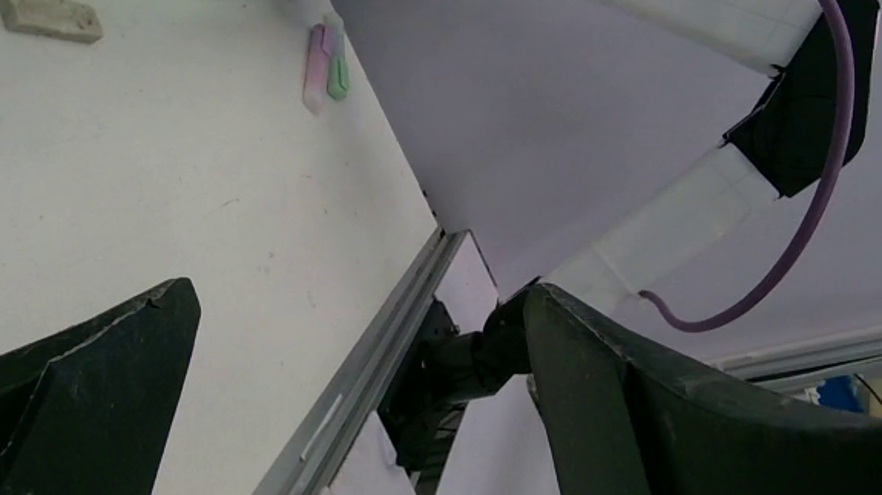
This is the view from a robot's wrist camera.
Is the grey eraser closer to the image's left edge than to its right edge?
Answer: Yes.
To look directly at the grey eraser, should a person sharing the camera's viewpoint turn left or right?
Answer: Left.
